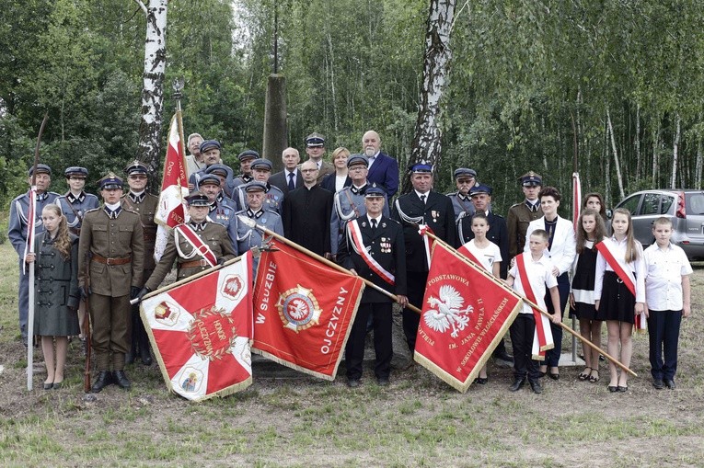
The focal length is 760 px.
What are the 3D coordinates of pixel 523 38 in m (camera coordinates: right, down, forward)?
(1.85, -2.12, 8.21)

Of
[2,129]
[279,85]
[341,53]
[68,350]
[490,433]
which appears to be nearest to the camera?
[490,433]

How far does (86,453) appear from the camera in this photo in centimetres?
517

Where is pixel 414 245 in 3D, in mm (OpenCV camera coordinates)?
(623, 119, 7566)

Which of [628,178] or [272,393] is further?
[628,178]

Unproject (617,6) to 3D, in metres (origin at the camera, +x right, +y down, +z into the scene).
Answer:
(3.39, -2.91, 9.73)

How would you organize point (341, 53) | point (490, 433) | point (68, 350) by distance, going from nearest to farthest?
point (490, 433) < point (68, 350) < point (341, 53)

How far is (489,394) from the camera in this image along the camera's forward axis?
680 centimetres

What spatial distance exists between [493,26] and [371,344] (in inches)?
147

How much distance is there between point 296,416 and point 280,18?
8935 millimetres

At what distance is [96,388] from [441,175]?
22.2m

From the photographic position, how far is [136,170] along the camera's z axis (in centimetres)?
744

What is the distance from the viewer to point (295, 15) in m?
17.5

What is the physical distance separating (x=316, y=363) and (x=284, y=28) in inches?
372

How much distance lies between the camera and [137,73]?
24.3 metres

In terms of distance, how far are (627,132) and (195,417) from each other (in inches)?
994

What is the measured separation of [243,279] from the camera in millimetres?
6777

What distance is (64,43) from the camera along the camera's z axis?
2708 cm

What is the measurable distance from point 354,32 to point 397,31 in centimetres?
2130

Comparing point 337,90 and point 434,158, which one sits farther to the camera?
point 337,90

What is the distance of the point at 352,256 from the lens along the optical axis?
722 centimetres

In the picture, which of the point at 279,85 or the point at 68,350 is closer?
the point at 68,350

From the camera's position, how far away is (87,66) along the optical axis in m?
27.5
